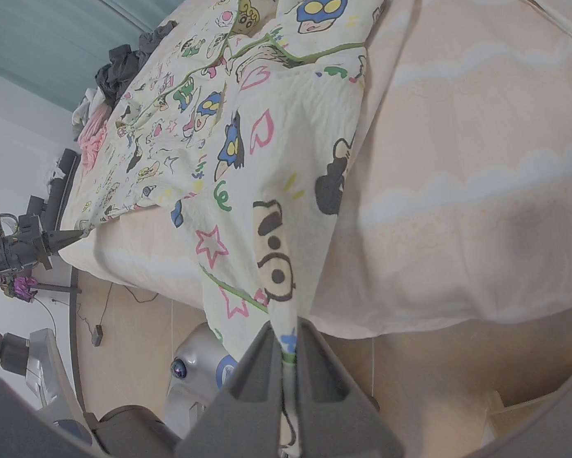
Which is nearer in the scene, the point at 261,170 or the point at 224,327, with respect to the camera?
the point at 261,170

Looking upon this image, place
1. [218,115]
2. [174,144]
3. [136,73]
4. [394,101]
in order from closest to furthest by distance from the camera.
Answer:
[394,101] < [218,115] < [174,144] < [136,73]

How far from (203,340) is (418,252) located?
1.436ft

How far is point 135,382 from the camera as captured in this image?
0.914 meters

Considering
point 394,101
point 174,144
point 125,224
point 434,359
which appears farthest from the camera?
point 434,359

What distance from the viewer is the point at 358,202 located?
10.4 centimetres

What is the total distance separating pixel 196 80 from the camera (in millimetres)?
218

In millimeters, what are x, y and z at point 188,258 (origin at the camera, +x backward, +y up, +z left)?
(-167, -25, 81)

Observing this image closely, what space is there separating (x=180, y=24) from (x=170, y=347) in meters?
1.270

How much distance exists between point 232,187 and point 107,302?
72.61 inches

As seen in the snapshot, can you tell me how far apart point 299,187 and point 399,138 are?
0.205ft

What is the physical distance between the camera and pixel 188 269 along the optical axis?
0.548ft

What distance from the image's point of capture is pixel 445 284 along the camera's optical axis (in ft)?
0.283

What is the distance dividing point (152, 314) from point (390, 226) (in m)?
1.168

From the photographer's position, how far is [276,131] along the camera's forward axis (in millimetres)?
87

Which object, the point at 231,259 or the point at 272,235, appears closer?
the point at 272,235

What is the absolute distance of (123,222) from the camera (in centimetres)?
25.4

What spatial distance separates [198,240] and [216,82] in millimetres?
178

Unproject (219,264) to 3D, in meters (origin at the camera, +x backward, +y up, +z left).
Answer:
(-0.117, -0.020, 0.037)

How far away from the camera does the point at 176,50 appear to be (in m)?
0.326

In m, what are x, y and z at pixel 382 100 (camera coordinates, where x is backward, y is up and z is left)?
(-0.106, 0.075, -0.058)

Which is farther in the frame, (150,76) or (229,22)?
(150,76)

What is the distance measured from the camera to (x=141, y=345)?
3.046 ft
